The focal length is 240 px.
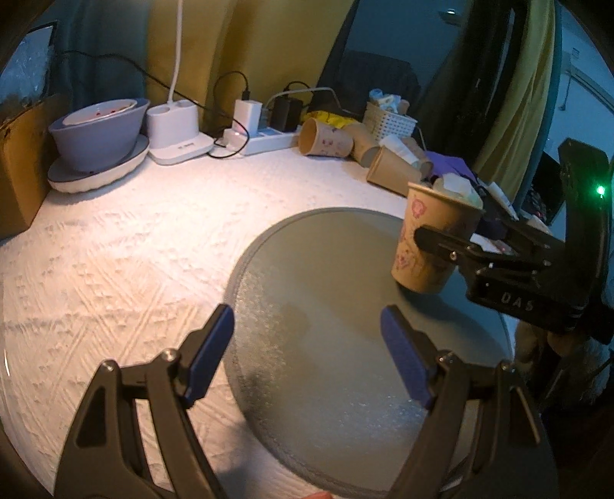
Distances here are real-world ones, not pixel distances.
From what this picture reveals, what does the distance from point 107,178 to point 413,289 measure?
0.36 meters

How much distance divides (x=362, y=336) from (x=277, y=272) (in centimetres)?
8.6

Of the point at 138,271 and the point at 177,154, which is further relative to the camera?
the point at 177,154

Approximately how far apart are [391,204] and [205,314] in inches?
12.00

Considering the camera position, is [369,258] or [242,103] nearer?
[369,258]

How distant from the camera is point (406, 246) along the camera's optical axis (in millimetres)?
184

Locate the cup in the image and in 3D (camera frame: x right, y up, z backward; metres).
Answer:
(422, 267), at (0.094, -0.015, -0.174)

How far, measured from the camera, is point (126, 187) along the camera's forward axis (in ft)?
0.73

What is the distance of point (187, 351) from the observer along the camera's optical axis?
75 millimetres

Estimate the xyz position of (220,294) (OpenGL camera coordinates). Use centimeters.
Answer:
(-6.4, -3.4, -16.8)

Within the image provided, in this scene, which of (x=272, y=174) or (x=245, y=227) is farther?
(x=272, y=174)

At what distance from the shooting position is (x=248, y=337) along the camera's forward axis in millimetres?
147

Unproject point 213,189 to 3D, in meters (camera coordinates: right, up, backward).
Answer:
(-0.111, 0.072, -0.264)

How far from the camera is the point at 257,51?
11.09 inches

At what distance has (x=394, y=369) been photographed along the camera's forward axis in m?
0.15

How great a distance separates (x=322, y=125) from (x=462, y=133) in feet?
3.07

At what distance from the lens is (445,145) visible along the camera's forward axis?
0.92 metres

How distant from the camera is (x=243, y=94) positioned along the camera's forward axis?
12.78 inches
